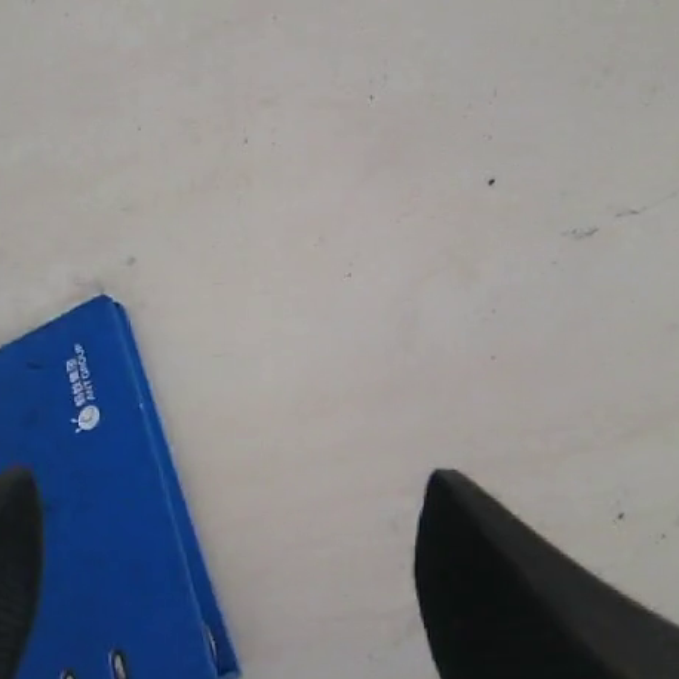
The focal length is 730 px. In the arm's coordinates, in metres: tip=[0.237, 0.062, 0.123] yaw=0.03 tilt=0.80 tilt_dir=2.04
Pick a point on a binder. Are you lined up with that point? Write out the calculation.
Binder: at (128, 636)
Going straight down, the gripper lands at: (386, 556)
Offset right in the image ≈ -0.082 m
Offset up in the image ≈ -0.025 m
Image right, in the arm's axes = (cos(yaw), sin(yaw)) = (cos(0.03), sin(0.03)) = (1.000, 0.030)
Image up, in the arm's axes = (-sin(yaw), cos(yaw)) = (-0.030, 1.000)
Move = offset right × image right + offset up × image up = -0.082 × (1.000, 0.030) + (-0.025) × (-0.030, 1.000) = (-0.081, -0.027) m
New position = tip + move = (0.237, 0.062) + (-0.081, -0.027) = (0.156, 0.035) m
Length of the move = √((-0.081)² + (-0.027)²) = 0.085 m
Lined up (within 0.02 m)? 0.085 ≥ 0.02, so no
